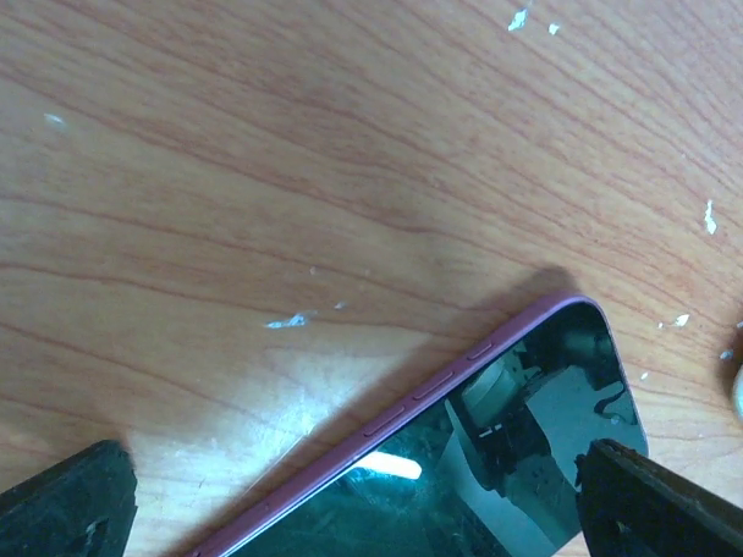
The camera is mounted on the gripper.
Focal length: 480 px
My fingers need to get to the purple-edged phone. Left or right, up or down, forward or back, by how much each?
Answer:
Right by 0.025 meters, then down by 0.026 meters, then forward by 0.019 meters
